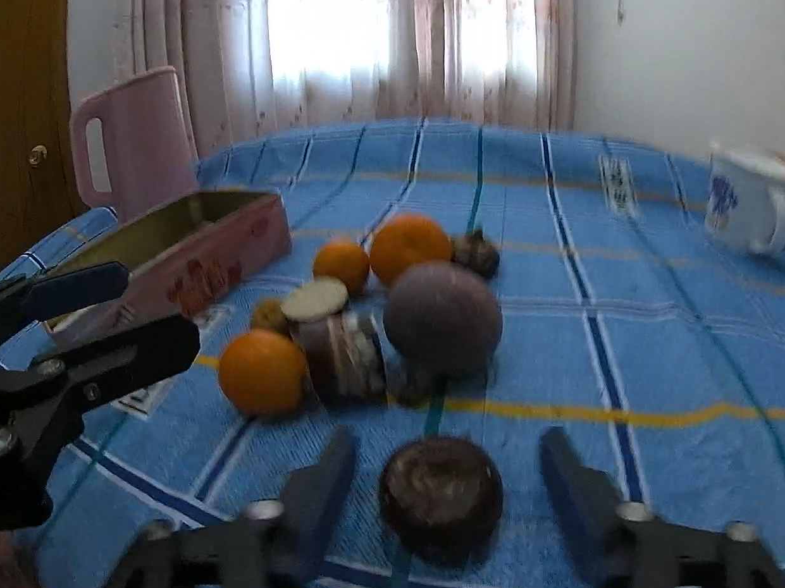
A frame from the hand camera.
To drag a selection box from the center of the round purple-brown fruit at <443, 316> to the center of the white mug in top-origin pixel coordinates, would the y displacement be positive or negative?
negative
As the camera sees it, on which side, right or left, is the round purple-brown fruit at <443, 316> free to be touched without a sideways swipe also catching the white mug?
left
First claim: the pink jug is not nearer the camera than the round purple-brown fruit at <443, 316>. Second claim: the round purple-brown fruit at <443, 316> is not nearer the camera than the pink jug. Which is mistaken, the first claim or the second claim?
the second claim
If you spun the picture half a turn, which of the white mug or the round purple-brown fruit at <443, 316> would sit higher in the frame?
the round purple-brown fruit
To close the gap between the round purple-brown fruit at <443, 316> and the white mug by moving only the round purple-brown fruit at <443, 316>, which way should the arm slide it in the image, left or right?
right
